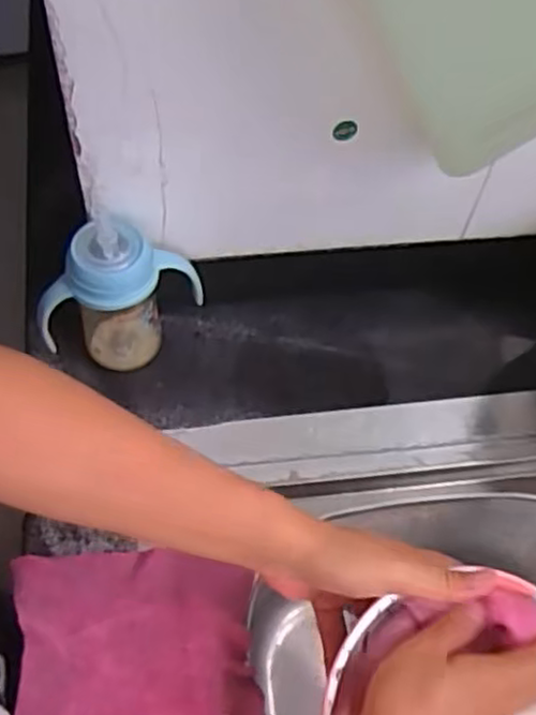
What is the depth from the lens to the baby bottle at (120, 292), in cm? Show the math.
Opposite edges: (133, 225), (51, 353)
True size across the line of sight ≈ 11.4 cm
Apparent size = √((133 - 51)² + (353 - 225)²) = 152 px
Focal length ≈ 760 px
Depth = focal length × true size / apparent size = 760 × 11.4 / 152 = 57.0 cm
